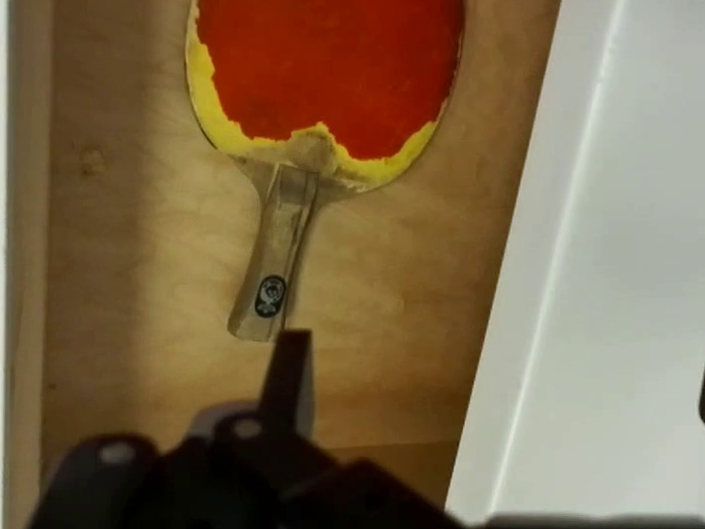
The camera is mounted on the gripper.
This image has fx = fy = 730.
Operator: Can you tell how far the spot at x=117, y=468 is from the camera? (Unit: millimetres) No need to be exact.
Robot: 103 mm
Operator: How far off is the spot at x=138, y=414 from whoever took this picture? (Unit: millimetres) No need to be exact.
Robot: 447 mm
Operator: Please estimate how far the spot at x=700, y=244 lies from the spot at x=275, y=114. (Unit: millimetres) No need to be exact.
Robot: 226 mm
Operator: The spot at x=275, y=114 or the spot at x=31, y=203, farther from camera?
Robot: The spot at x=275, y=114
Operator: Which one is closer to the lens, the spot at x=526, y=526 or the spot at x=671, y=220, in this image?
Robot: The spot at x=526, y=526
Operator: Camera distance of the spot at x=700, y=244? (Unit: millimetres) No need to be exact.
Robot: 335 mm
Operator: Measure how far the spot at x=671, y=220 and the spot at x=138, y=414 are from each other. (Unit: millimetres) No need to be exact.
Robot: 321 mm
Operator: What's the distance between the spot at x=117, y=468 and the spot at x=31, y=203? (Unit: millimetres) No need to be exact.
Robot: 238 mm
